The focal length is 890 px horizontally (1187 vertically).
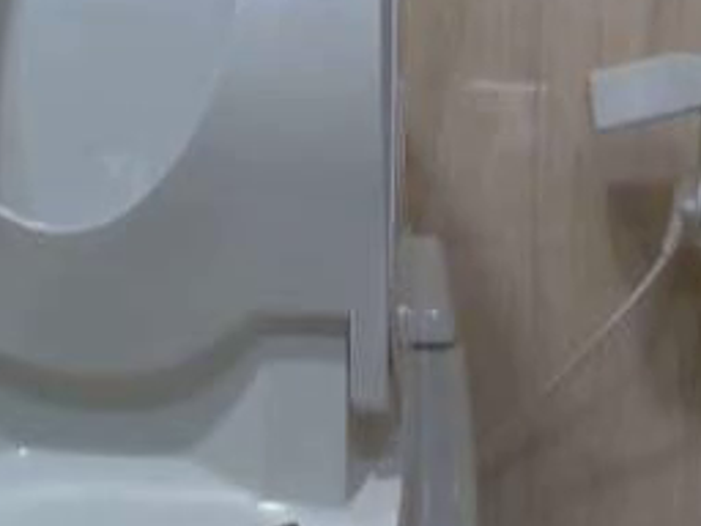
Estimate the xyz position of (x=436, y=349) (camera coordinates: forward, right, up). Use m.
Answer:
(0.633, 0.063, -0.046)

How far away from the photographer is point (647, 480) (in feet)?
2.483

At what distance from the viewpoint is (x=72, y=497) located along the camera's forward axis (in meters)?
0.548

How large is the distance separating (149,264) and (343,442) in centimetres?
13.3

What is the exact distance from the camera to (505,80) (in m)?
0.831

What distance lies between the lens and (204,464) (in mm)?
546

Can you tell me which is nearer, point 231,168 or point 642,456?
point 231,168

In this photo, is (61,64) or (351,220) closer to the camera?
(351,220)

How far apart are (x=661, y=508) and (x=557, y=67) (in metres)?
0.322

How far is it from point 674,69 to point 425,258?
0.757ft

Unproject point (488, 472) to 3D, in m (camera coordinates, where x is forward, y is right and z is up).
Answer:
(0.807, 0.129, -0.145)

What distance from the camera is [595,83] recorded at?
0.686 metres

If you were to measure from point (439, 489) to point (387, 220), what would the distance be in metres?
0.195

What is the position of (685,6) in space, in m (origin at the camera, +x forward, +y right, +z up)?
(0.797, 0.317, 0.183)

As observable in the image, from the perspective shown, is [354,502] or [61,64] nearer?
[354,502]

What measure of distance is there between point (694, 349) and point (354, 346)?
403mm

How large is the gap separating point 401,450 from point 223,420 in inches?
4.21

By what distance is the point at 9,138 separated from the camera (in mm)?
582

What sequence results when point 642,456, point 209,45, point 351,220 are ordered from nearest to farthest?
point 351,220 < point 209,45 < point 642,456

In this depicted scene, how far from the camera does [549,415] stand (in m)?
0.794

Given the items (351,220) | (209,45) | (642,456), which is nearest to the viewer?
(351,220)

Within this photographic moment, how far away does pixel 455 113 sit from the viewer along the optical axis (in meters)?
0.839

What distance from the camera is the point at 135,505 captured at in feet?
1.771
